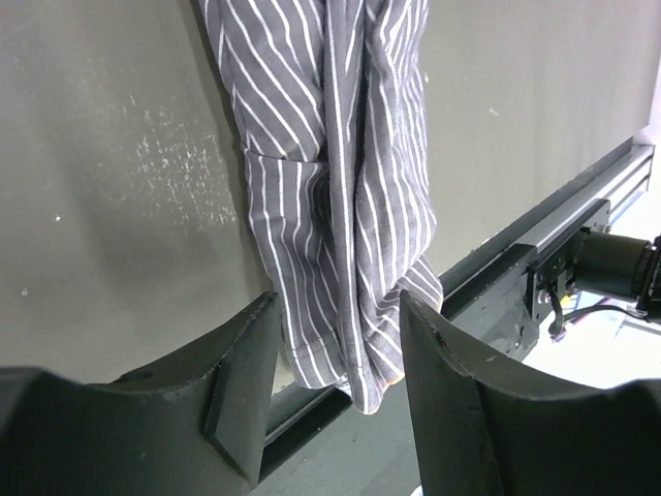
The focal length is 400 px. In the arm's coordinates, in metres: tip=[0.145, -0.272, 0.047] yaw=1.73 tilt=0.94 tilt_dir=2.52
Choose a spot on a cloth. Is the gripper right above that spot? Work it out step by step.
Cloth: at (322, 80)
Where the gripper would land: (300, 285)
Offset right in the image: about 0.004 m
Offset up in the image: about 0.077 m
Image right, in the arm's axes = (cos(yaw), sin(yaw)) = (cos(1.73), sin(1.73)) = (-0.159, 0.987)
Image up, in the arm's axes = (-sin(yaw), cos(yaw)) = (-0.987, -0.159)
Move = offset right * image right + offset up * image up = 0.004 * (-0.159, 0.987) + 0.077 * (-0.987, -0.159) = (-0.077, -0.008) m
New position = tip + move = (0.145, -0.272) + (-0.077, -0.008) = (0.068, -0.280) m
Length of the move = sqrt((-0.077)^2 + (-0.008)^2) = 0.077 m
Lined up (within 0.02 m)? 0.077 >= 0.02, so no
